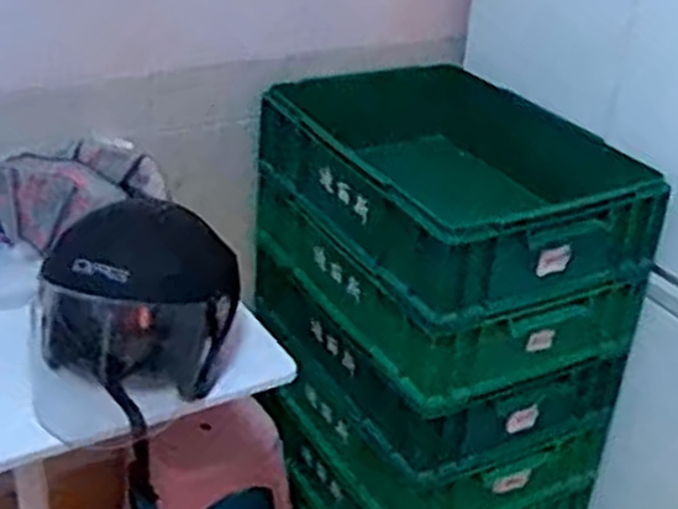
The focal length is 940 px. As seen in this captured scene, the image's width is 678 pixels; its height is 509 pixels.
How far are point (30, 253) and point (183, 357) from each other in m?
0.323

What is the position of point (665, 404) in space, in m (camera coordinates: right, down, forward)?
(0.534, 0.246, 1.543)

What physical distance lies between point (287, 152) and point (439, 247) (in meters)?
0.423

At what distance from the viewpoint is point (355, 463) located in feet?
5.351

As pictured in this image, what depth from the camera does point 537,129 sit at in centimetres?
194.7

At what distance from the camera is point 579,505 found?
5.535 ft

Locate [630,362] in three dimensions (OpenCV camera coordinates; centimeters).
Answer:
(48.4, 17.9, 156.3)

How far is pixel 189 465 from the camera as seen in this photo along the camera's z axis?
1707 mm

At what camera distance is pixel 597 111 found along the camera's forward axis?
1606 mm

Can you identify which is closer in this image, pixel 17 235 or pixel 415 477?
pixel 17 235

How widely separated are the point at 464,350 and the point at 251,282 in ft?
1.853

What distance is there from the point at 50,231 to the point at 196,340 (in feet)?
1.064

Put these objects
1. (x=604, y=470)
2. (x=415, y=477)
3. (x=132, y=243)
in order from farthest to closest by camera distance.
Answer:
(x=604, y=470) > (x=415, y=477) > (x=132, y=243)

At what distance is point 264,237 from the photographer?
1.713m

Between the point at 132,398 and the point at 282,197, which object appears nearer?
the point at 132,398

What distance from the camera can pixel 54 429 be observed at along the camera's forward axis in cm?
117.2

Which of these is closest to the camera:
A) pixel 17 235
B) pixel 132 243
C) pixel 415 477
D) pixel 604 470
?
pixel 132 243

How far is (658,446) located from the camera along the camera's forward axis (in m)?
1.567

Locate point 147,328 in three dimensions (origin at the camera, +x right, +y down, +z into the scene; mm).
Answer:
(-221, 85, 1081)

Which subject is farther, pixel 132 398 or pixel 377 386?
pixel 377 386

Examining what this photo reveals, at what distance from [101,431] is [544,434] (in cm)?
74.9

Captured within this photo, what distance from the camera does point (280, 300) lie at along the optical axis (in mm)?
1773

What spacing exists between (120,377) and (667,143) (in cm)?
93.5
